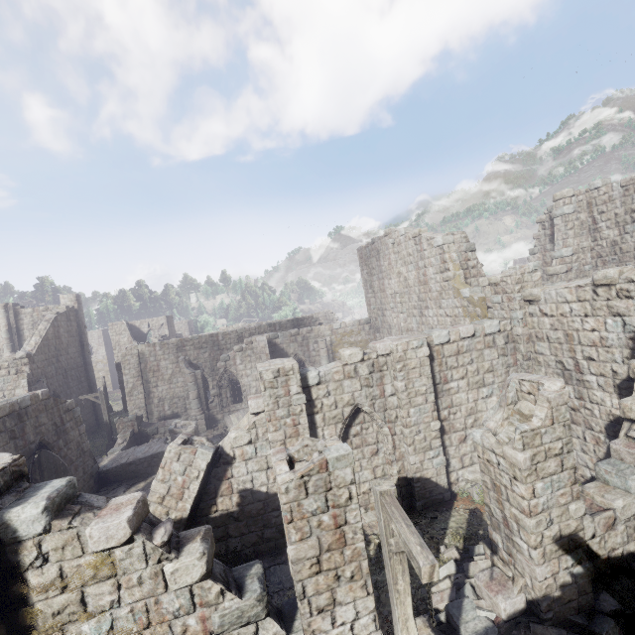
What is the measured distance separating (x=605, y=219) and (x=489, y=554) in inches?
735

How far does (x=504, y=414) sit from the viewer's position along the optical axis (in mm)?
7312

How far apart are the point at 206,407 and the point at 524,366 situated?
20.2m

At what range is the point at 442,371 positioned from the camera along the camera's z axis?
11.8m

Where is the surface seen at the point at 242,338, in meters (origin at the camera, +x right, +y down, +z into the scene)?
(-6.58, 1.87, 27.88)

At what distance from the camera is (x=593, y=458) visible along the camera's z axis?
1058 cm

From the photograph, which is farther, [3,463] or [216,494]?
[216,494]

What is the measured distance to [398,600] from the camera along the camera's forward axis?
4590 mm

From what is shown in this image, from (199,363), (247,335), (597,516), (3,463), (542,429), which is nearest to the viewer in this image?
(3,463)

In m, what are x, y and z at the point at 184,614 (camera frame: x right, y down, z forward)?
(-2.16, 4.80, 5.13)

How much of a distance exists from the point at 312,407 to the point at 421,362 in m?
4.13

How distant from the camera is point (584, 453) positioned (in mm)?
10852

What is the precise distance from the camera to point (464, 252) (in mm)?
16891

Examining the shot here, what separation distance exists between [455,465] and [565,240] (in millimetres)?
15160

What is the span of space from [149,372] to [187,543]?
2352 centimetres

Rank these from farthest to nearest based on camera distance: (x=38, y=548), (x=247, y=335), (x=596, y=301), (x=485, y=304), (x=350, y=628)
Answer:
1. (x=247, y=335)
2. (x=485, y=304)
3. (x=596, y=301)
4. (x=350, y=628)
5. (x=38, y=548)

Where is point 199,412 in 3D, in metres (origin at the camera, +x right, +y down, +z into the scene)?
(-8.45, 6.81, 22.83)

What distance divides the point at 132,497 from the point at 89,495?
71 centimetres

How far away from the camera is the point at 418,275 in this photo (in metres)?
19.2

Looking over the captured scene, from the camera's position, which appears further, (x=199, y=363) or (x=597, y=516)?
(x=199, y=363)

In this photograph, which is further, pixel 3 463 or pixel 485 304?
pixel 485 304

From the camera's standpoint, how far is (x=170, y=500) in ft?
30.7

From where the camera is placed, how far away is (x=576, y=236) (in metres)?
18.5
